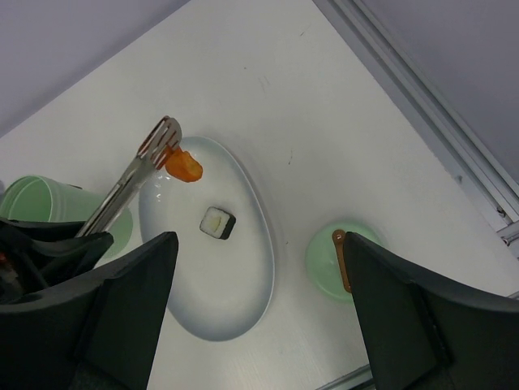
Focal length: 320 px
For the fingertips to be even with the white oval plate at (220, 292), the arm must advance 11.4 cm.
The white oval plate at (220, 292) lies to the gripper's left.
